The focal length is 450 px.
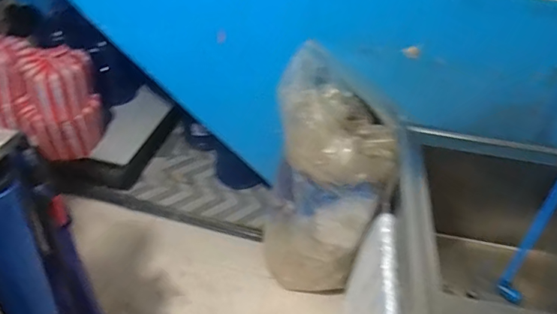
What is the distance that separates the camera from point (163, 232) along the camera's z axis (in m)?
1.95

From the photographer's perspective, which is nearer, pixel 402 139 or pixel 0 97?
pixel 402 139

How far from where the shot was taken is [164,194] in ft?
6.96

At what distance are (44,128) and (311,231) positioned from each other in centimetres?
122.2

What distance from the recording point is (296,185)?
5.066 ft

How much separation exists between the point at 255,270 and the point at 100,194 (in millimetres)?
791

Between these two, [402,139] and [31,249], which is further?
[402,139]

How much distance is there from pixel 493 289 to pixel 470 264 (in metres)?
0.09

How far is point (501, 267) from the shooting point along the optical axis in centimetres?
130.0

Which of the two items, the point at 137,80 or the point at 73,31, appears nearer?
the point at 73,31

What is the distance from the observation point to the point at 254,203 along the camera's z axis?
2070 mm

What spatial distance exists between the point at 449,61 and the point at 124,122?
4.963ft

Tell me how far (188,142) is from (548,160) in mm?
1630

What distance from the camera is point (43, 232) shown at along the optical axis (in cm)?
104.3

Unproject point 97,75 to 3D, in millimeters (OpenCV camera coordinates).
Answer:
(-863, -389, 2137)

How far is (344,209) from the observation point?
1482 millimetres

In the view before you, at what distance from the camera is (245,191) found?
6.850 ft

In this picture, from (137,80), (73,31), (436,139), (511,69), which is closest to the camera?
(436,139)

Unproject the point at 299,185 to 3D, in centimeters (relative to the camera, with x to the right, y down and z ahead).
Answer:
(7.3, 9.9, 153.5)

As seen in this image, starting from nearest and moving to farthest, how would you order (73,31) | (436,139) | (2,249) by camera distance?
(2,249)
(436,139)
(73,31)

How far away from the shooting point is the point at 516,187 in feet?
4.34

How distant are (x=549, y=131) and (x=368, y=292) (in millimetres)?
753

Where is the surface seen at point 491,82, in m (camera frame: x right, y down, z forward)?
(0.692, -0.243, 1.453)
